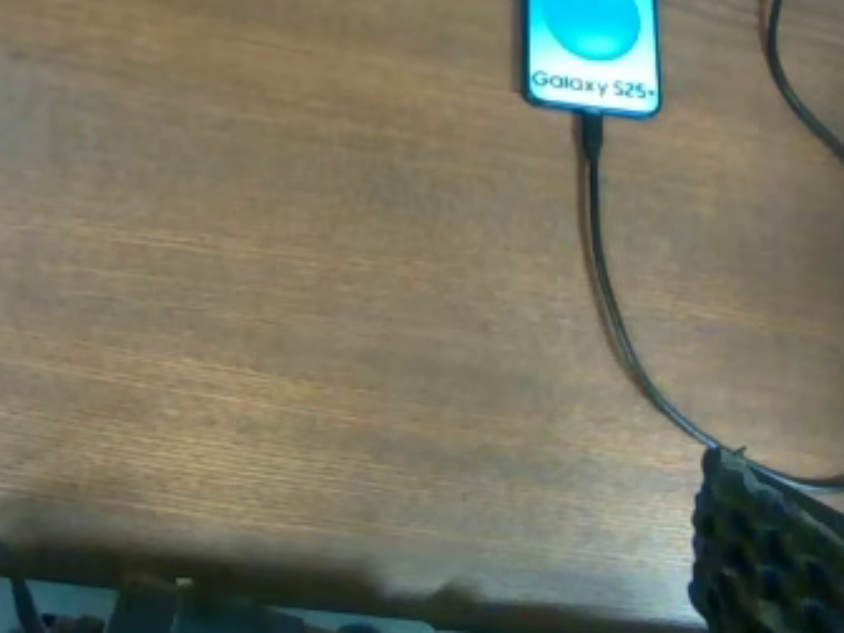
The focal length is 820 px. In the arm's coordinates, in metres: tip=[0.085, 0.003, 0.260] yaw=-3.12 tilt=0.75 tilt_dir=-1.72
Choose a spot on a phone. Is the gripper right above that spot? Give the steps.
Phone: at (594, 59)
Going straight down, the gripper lands at: (215, 470)
Gap right in the picture ≈ 0.191 m
Gap up in the picture ≈ 0.211 m
Picture right, in the arm's axes = (cos(yaw), sin(yaw)) = (cos(-3.12), sin(-3.12)) = (-1.000, -0.022)
Picture up, in the arm's axes = (-sin(yaw), cos(yaw)) = (0.022, -1.000)
Move = gap right * picture right + gap up * picture up = 0.191 * (-1.000, -0.022) + 0.211 * (0.022, -1.000) = (-0.186, -0.215) m
Target = tip + move = (0.085, 0.003) + (-0.186, -0.215) = (-0.101, -0.212) m
Length of the move = sqrt((-0.186)^2 + (-0.215)^2) = 0.284 m
Lined up (within 0.02 m)? 0.284 >= 0.02, so no
